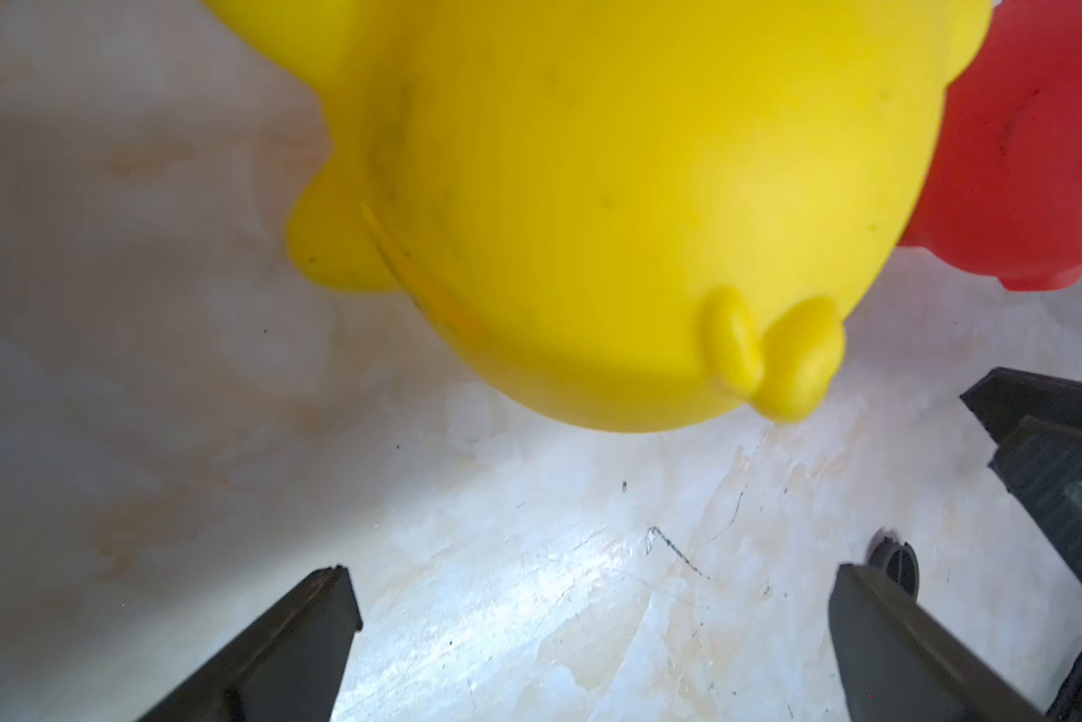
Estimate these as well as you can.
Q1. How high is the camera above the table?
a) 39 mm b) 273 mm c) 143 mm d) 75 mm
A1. c)

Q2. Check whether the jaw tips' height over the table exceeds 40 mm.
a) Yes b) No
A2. a)

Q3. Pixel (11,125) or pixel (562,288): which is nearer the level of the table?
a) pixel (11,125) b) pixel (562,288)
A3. a)

